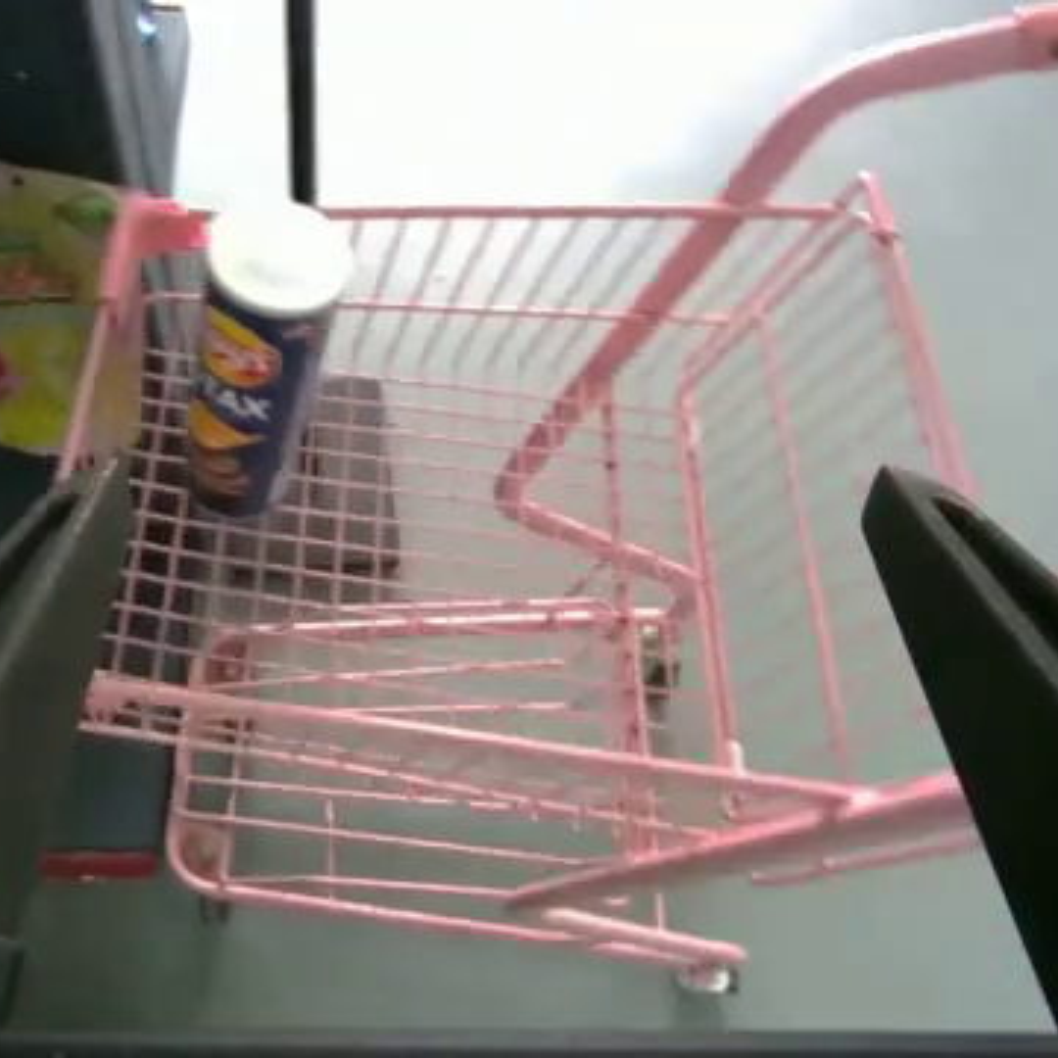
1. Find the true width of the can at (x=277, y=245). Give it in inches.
Approx. 2.4 in.
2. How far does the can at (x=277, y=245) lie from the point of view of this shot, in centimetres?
Approx. 44.6 cm.
